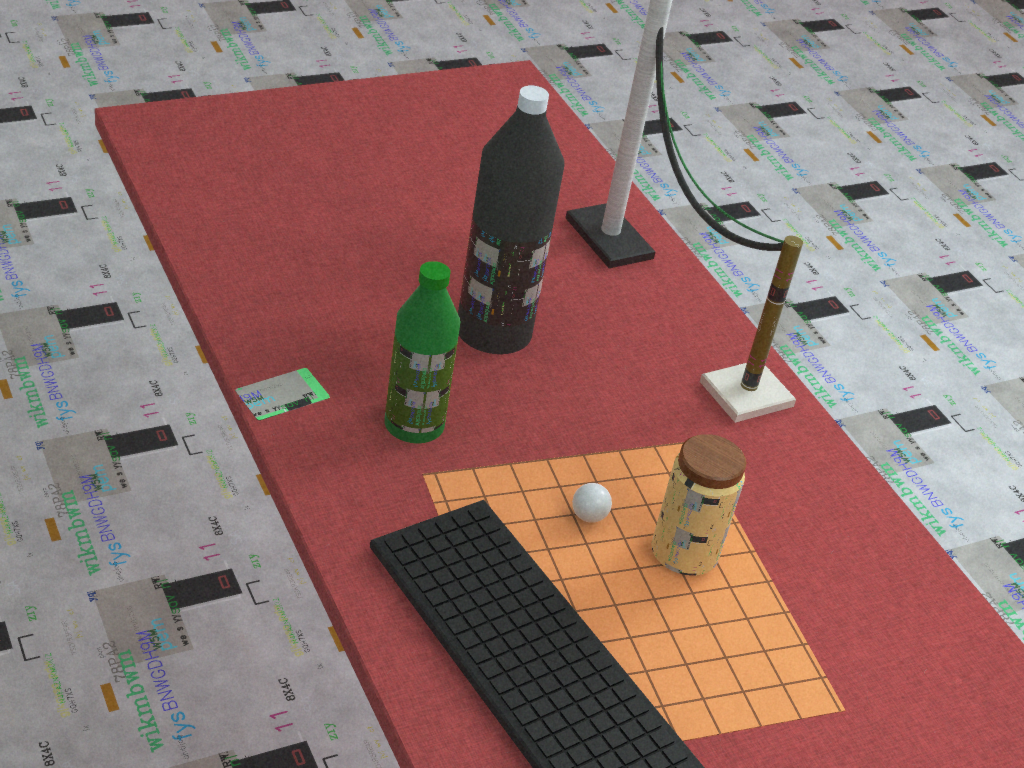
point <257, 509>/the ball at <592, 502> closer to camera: The ball at <592, 502>.
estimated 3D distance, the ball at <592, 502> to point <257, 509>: 100 centimeters.
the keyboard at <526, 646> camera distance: 148 centimeters.
